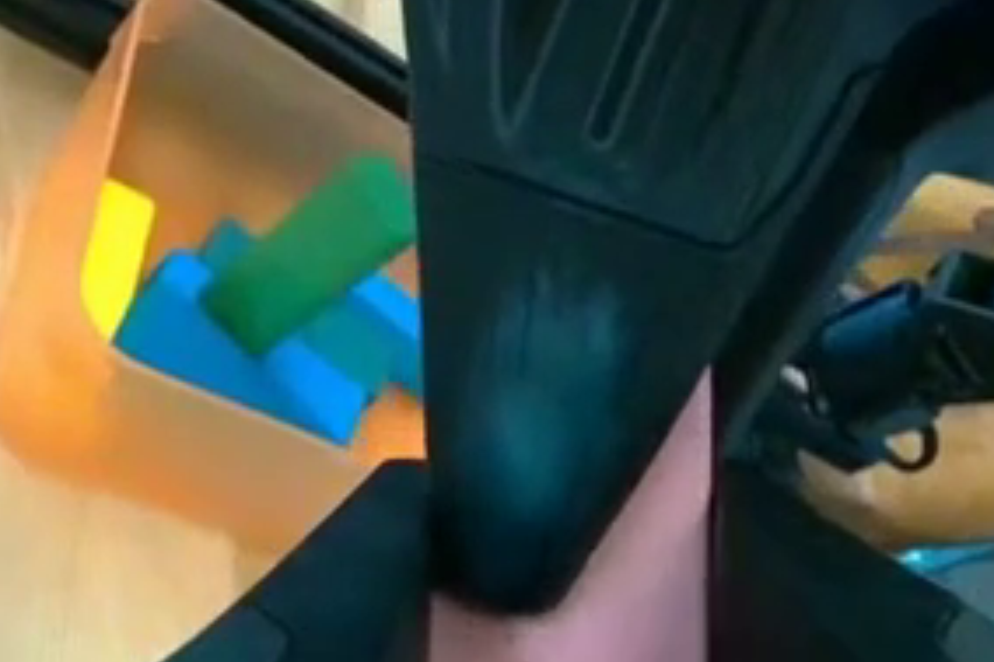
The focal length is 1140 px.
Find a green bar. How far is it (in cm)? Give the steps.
Location: (341, 236)
Edges: (285, 219), (344, 288)
Span in pixels = √((344 − 285)² + (288 − 219)²) = 91 px
Real span ≈ 2.4 cm
Depth = focal length × real span / span in pixels = 1140 × 2.4 / 91 = 30.1 cm
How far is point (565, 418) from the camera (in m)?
0.091
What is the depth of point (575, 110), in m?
0.086
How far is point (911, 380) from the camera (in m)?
0.558
